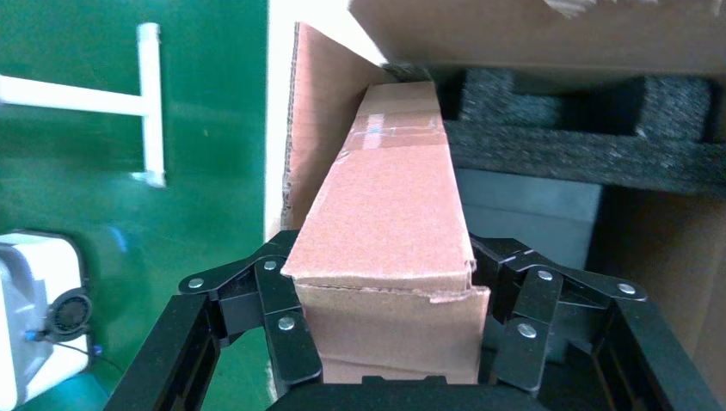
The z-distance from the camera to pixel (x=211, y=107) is 129.0 centimetres.
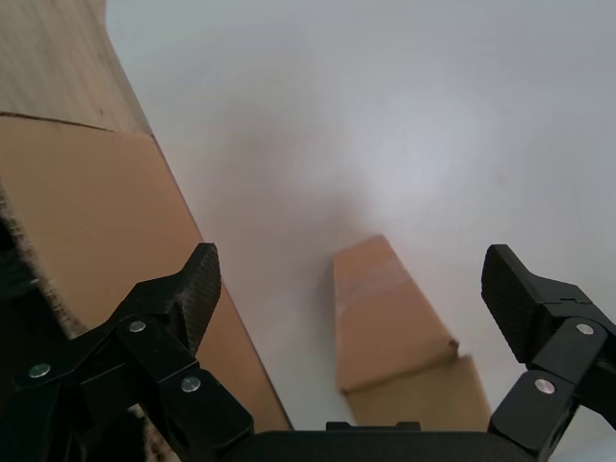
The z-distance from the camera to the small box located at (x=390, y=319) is 20.5 centimetres.
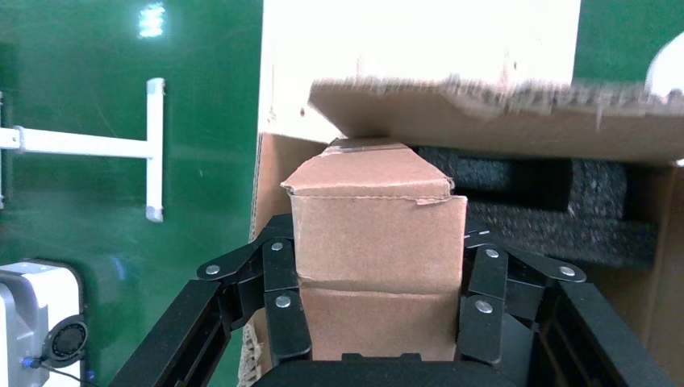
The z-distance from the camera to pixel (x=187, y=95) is 132.3 centimetres.
